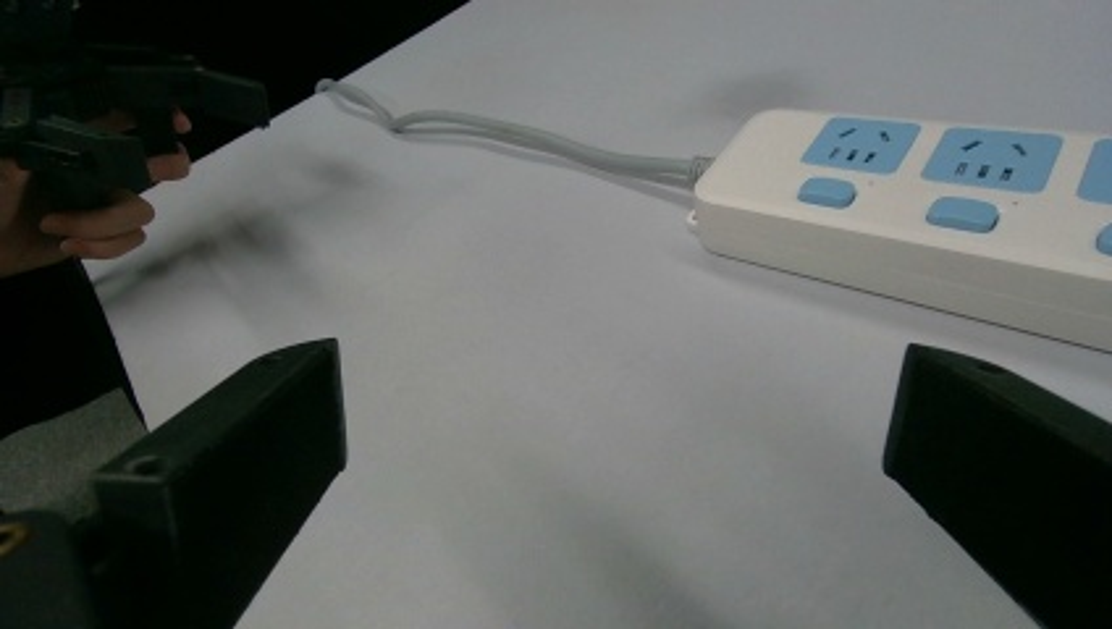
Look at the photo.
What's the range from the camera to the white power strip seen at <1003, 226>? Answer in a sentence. Relative to the camera, the white power strip seen at <1003, 226> sits at a depth of 6.8 inches.
